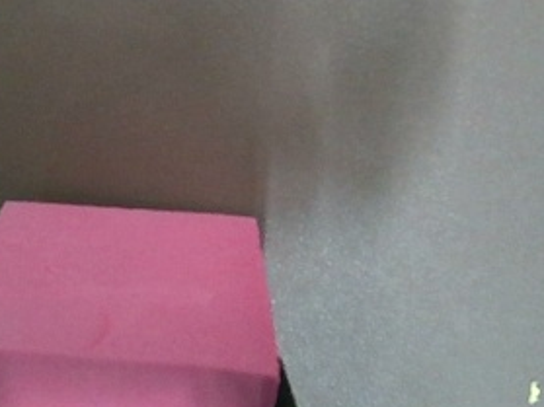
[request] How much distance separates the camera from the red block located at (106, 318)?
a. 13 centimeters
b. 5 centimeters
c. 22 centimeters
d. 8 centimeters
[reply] a. 13 centimeters
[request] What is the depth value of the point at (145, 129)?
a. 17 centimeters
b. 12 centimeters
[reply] a. 17 centimeters
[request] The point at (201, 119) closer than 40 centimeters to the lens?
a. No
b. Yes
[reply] b. Yes
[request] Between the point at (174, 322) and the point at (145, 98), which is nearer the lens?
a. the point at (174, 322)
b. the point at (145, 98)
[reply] a. the point at (174, 322)
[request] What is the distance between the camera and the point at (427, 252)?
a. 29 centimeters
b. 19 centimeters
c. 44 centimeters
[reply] b. 19 centimeters
